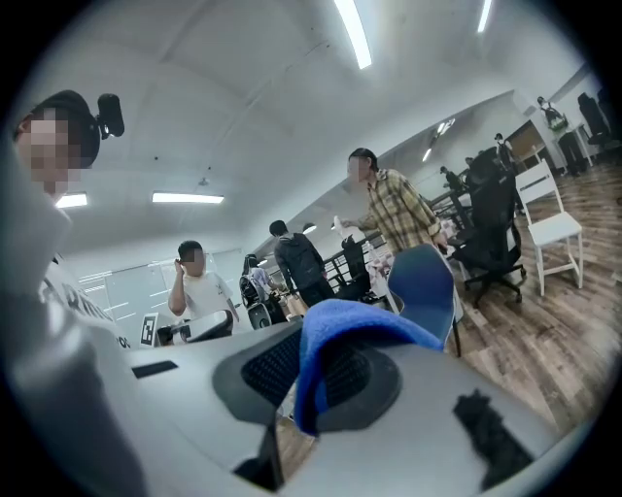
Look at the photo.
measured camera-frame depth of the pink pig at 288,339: Not in the image
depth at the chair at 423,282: 0.8 metres
